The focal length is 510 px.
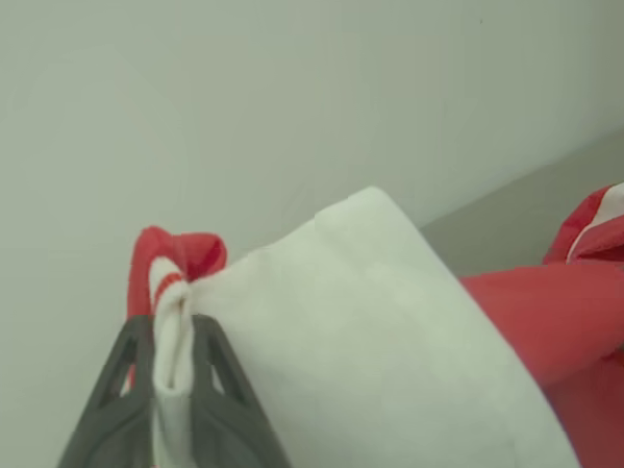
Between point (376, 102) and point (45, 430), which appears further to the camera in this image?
point (376, 102)

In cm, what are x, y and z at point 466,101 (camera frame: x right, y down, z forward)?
(22.7, -20.0, 86.2)

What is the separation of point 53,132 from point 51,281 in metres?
0.154

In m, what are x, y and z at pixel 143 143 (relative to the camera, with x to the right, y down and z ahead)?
(-0.176, -0.098, 0.524)

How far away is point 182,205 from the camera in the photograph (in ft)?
1.885

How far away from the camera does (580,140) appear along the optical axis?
1141mm

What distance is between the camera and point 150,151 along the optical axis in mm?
533

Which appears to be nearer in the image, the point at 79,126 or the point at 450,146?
the point at 79,126

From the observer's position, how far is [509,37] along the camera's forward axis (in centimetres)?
89.2

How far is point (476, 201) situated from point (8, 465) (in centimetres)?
79.2

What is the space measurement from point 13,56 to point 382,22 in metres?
0.467

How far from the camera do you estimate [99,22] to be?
46.2 centimetres

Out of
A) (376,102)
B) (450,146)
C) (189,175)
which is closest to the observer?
(189,175)

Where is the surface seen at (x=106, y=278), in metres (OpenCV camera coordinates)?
(-0.222, 0.049, 0.530)

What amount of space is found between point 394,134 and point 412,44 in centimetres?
12.1

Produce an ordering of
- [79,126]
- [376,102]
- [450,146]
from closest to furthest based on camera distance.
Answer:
1. [79,126]
2. [376,102]
3. [450,146]

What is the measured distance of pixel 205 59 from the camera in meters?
0.549

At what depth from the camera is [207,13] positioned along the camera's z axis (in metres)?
0.537

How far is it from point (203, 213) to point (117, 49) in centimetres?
20.5

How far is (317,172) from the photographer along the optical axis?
0.699 meters

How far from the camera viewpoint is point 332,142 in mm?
703

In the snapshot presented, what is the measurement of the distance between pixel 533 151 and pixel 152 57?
0.755 metres
